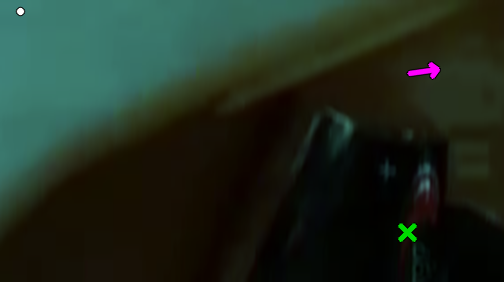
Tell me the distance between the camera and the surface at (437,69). 102 millimeters.
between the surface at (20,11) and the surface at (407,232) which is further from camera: The surface at (20,11).
